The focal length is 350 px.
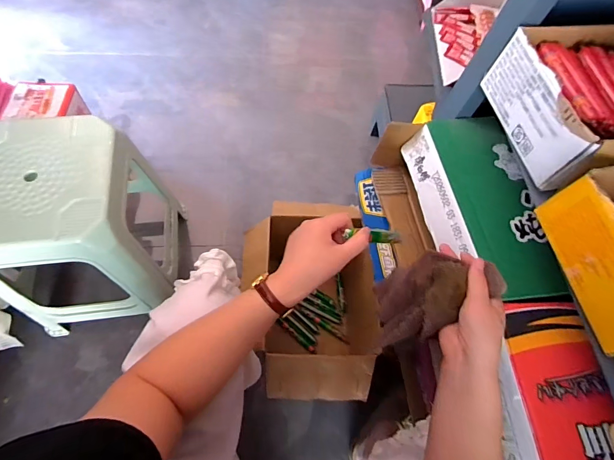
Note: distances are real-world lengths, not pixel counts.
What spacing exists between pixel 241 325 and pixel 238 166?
2.735 ft

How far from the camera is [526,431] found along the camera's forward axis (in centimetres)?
49.5

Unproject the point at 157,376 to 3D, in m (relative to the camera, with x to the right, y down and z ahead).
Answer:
(-0.166, 0.163, 0.377)

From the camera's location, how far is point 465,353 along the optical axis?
0.401 metres

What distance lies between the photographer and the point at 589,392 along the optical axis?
0.529 m

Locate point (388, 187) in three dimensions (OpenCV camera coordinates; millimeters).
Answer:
(176, -93, 787)

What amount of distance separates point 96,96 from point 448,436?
1391mm

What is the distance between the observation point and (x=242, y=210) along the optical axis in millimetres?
1125

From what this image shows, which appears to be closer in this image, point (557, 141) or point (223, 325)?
point (223, 325)

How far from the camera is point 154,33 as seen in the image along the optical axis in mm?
1377

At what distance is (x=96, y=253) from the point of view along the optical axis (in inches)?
22.42

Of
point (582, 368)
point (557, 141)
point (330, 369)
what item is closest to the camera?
point (557, 141)

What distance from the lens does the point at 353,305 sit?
91.4 cm

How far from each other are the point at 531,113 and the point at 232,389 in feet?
1.890

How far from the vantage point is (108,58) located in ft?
4.002

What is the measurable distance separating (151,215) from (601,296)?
1346 millimetres

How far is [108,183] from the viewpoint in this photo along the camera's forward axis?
1.922 feet

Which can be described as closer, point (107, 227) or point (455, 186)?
point (107, 227)

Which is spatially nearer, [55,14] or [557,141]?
[557,141]

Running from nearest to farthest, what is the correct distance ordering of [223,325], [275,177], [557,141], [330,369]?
1. [223,325]
2. [557,141]
3. [330,369]
4. [275,177]

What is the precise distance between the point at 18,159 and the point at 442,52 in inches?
33.75

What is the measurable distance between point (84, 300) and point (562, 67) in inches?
45.79

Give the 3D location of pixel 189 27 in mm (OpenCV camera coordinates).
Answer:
(-534, -911, 1545)
